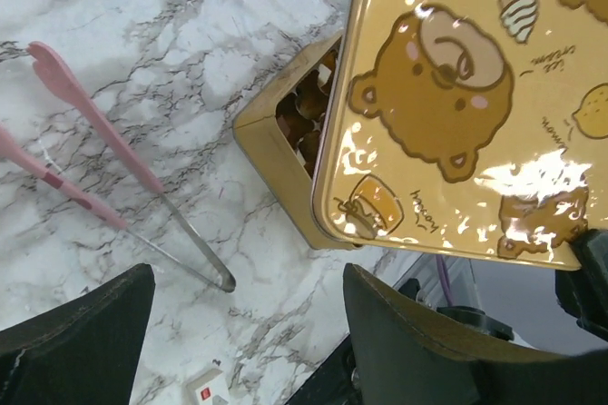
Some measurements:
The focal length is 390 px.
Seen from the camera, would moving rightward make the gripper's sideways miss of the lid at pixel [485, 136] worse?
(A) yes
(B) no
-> (B)
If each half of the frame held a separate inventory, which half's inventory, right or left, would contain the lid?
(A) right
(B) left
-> (A)
